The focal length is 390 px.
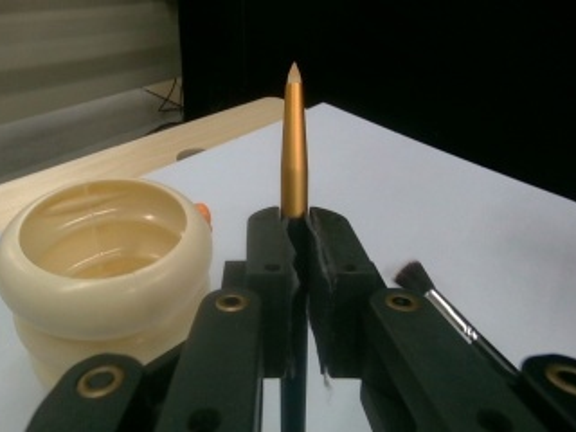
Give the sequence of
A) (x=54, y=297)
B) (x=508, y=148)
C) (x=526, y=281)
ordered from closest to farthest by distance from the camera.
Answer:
(x=54, y=297), (x=526, y=281), (x=508, y=148)

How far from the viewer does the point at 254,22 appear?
132.7 centimetres

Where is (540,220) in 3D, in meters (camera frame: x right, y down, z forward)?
(0.271, 0.005, 0.439)

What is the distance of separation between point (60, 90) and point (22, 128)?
232 mm

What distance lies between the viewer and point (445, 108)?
95.0 centimetres

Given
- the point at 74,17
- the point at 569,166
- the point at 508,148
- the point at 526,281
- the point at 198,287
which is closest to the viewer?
the point at 198,287

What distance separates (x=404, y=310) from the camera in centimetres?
7.0

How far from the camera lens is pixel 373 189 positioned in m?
0.439

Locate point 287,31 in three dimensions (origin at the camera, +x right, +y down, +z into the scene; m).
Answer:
(-0.005, -0.584, 1.236)

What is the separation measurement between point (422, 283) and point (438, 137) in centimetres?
76.5

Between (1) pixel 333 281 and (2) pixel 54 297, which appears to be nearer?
(1) pixel 333 281

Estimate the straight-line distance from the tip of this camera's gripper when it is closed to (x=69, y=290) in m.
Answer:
0.101

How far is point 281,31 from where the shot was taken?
1.253 metres

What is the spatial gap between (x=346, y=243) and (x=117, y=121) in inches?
77.17

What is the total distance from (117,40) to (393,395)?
5.670ft

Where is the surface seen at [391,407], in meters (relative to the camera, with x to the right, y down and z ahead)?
(0.018, 0.033, 0.068)

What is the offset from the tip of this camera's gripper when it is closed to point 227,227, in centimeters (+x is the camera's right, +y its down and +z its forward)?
(-5.5, 0.3, 23.4)

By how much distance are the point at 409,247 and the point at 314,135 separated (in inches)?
8.71

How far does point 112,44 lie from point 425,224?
1.508m

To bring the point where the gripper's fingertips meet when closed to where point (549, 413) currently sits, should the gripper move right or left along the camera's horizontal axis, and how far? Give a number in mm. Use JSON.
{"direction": "right", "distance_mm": 34}

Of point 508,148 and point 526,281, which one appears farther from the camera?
point 508,148

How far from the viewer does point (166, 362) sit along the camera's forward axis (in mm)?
63

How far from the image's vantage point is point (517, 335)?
304 mm

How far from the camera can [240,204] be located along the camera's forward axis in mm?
379

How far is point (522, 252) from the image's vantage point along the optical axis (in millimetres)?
388

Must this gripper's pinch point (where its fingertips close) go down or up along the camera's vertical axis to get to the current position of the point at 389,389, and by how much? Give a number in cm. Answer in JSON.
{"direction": "down", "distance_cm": 2.2}
